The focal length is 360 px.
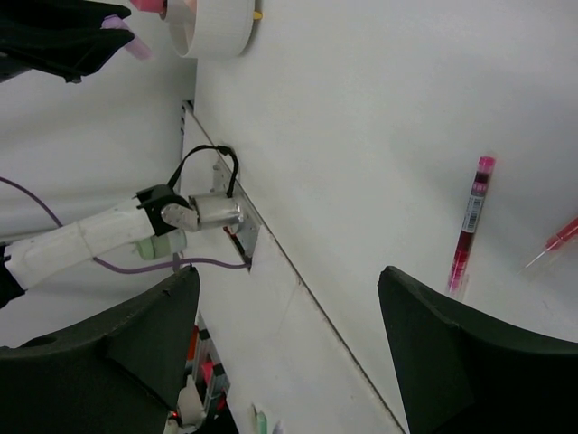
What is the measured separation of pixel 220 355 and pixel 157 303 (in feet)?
2.929

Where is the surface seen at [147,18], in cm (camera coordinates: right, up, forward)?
(-29.7, 40.8, 70.7)

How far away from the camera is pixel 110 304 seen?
48.57 inches

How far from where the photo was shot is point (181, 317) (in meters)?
0.125

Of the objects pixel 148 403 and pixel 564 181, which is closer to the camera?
pixel 148 403

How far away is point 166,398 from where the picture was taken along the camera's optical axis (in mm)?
109

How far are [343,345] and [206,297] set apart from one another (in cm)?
57.0

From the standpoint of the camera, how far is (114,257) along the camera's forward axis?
1.090 m

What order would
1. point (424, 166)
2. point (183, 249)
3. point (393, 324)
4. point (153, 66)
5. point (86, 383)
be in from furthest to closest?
point (183, 249) → point (153, 66) → point (424, 166) → point (393, 324) → point (86, 383)

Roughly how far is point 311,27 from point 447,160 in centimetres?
23.5

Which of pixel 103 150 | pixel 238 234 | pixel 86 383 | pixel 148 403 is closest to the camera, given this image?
pixel 86 383

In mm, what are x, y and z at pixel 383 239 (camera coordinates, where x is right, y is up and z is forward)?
(91, -18, 368)

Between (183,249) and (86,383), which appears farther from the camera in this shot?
(183,249)

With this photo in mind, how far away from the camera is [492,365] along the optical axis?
66 millimetres

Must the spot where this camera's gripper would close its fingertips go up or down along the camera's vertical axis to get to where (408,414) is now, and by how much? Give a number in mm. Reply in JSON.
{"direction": "down", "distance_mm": 41}

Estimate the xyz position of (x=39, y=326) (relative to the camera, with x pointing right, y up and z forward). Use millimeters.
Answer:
(-842, -346, 1153)

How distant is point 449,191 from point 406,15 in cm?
15.4

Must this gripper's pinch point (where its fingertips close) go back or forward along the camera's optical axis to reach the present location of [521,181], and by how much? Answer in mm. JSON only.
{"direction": "forward", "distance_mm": 97}

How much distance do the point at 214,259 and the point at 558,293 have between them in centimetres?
69.5

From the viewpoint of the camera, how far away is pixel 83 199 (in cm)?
91.7

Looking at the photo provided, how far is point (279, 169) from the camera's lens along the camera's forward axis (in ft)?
1.706

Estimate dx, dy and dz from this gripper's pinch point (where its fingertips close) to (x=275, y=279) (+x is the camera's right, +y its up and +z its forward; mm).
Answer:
(-31, -74, 434)

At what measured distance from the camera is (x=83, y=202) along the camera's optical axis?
0.923 metres

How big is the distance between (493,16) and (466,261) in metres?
0.181

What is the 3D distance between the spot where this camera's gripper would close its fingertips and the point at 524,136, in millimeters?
199

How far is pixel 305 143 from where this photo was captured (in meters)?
0.455
